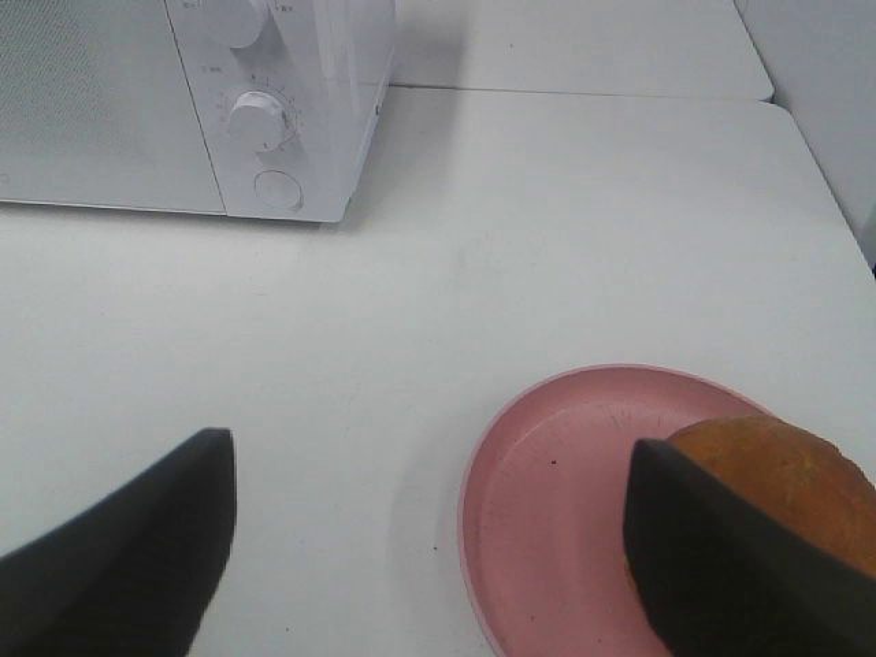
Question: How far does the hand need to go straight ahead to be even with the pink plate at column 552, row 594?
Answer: Approximately 16.1 cm

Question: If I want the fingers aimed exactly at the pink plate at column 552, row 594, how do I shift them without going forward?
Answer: 5.9 cm right, then 18.0 cm down

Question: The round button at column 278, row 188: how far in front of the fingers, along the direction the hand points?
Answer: Approximately 41.1 cm

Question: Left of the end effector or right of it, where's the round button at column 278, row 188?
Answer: Left

